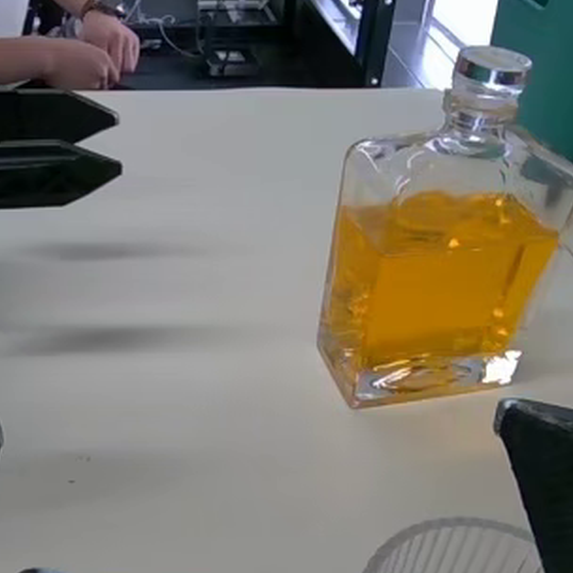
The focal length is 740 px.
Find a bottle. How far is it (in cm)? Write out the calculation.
Pixel: (455, 212)
Endpoints: (430, 395), (485, 47)
Apparent span = √((485 - 430)² + (395 - 47)²) = 352 px
Real span ≈ 15.9 cm
Depth = focal length · real span / apparent span = 740 · 15.9 / 352 = 33.4 cm
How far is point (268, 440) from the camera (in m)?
0.35
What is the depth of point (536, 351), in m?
0.40
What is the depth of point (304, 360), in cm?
39.1
